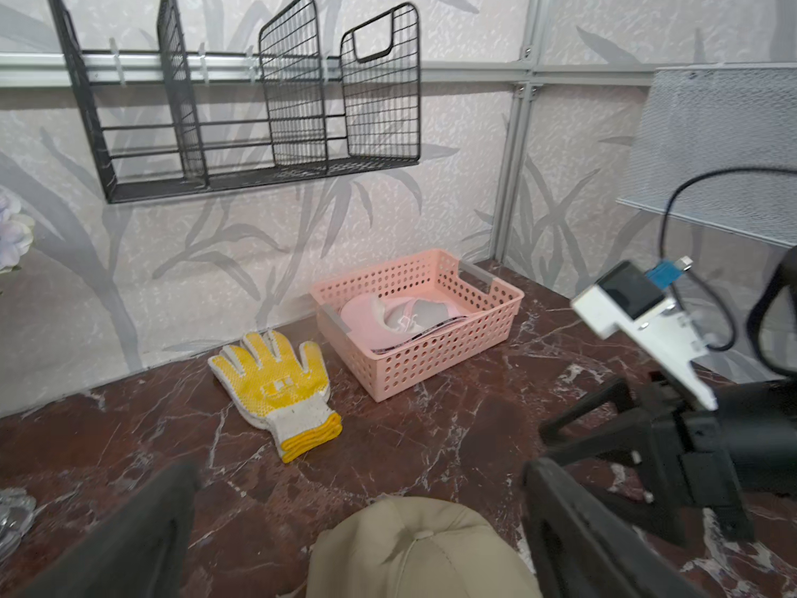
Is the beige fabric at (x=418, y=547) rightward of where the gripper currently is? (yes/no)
yes
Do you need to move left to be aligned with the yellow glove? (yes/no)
yes
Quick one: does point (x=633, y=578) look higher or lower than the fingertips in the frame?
lower
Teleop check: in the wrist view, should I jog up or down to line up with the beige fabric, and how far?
17.3 cm down
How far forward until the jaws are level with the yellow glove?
~31.4 cm
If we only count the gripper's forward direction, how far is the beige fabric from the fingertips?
~7.6 cm
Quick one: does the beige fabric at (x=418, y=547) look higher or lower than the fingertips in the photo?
lower
